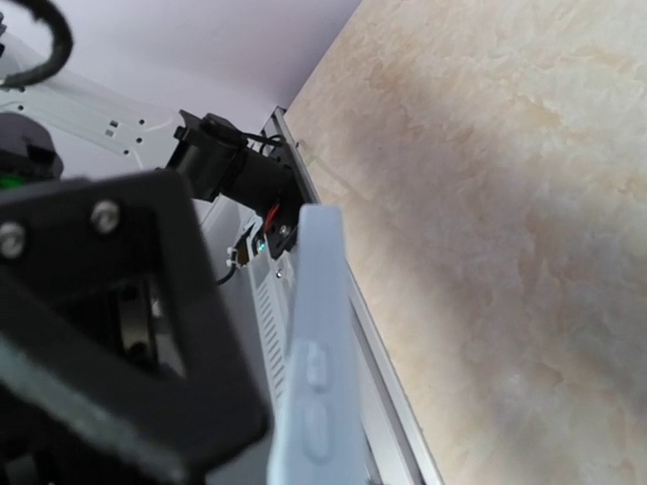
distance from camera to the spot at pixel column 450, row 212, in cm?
34.9 cm from the camera.
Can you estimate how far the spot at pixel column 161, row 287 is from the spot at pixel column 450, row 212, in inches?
Looks like 10.9 in.
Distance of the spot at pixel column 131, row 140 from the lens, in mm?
Somewhere near 478 mm.
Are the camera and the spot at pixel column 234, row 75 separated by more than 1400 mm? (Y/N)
N
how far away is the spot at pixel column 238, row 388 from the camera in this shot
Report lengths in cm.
That's 7.5 cm.
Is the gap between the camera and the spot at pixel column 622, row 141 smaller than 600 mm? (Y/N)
Y
